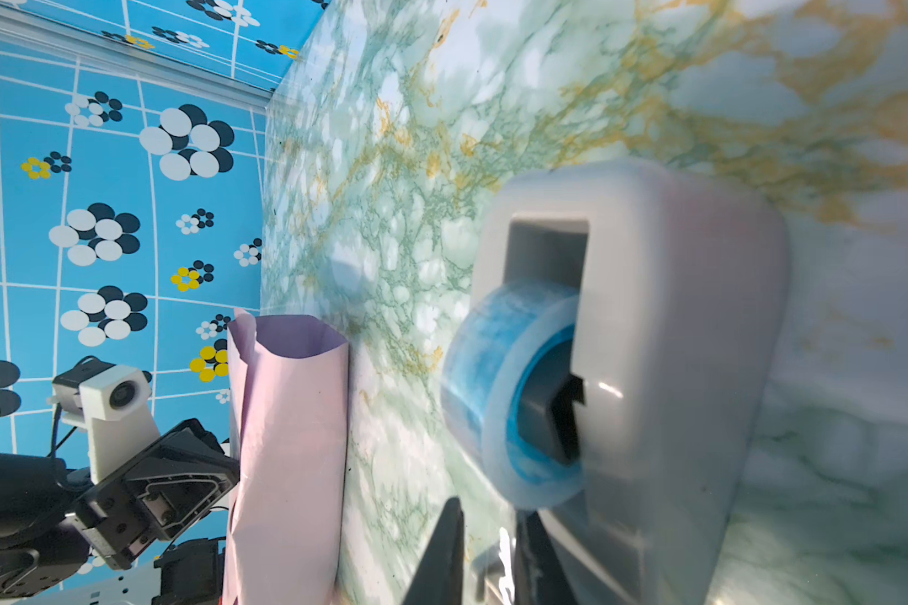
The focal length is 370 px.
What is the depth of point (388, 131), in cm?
26.0
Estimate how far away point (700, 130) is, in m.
0.098
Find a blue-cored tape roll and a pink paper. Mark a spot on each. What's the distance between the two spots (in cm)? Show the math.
Blue-cored tape roll: at (523, 320), depth ~ 7.2 cm
Pink paper: at (288, 591), depth ~ 30.3 cm
Difference across the image ~ 27.8 cm
Depth difference = 30.3 - 7.2 = 23.1 cm
Straight-line distance = sqrt(difference across the image**2 + depth difference**2) = sqrt(27.8**2 + 23.1**2) = 36.1 cm
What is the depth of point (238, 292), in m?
0.816
